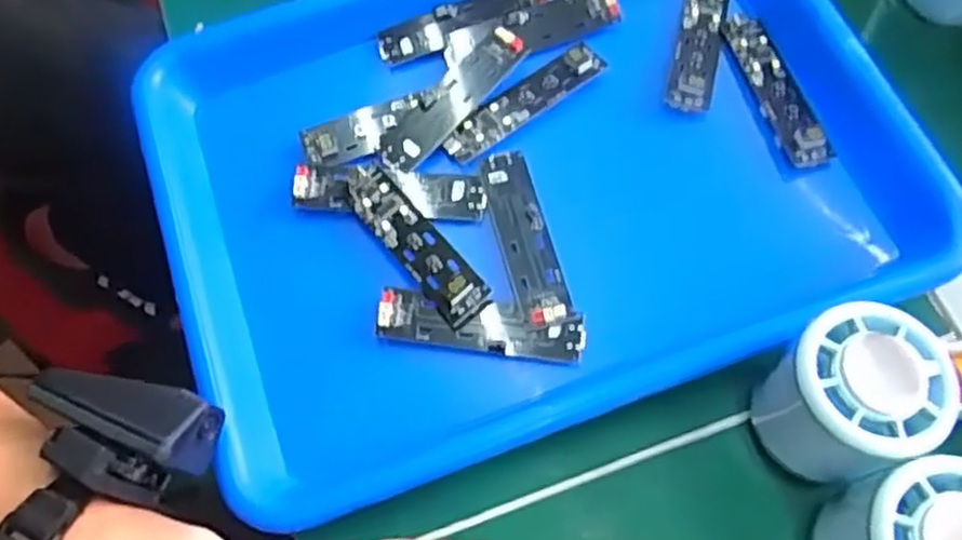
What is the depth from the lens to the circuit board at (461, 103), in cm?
40.2
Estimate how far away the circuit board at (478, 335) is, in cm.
35.9
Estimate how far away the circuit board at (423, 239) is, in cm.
37.3
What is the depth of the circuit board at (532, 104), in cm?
40.2
